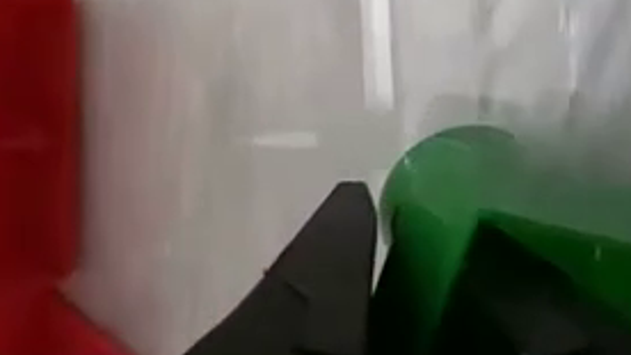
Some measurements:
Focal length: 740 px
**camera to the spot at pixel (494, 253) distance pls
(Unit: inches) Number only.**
3.3

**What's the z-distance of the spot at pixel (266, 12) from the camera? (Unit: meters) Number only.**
0.137

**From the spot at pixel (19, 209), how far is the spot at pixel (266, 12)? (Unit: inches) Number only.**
2.8

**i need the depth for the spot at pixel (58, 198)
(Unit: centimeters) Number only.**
16.5

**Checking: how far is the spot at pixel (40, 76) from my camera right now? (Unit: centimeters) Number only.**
15.6

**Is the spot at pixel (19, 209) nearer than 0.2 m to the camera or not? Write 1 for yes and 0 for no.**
1

